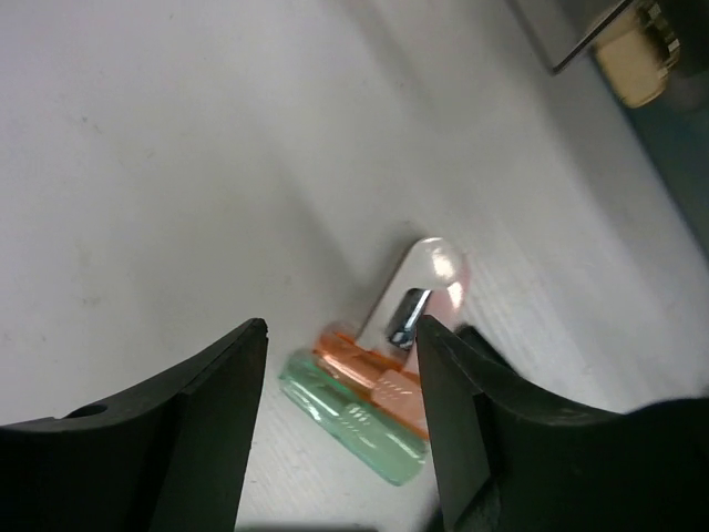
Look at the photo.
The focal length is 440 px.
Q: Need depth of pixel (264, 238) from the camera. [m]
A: 0.229 meters
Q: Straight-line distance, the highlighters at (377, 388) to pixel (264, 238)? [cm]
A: 9.6 centimeters
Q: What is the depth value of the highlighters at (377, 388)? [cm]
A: 21.8 centimeters
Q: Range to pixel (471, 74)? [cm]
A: 22.6 centimeters
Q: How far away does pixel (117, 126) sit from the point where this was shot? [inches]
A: 9.0 inches
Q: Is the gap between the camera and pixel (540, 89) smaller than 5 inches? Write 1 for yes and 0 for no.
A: 0
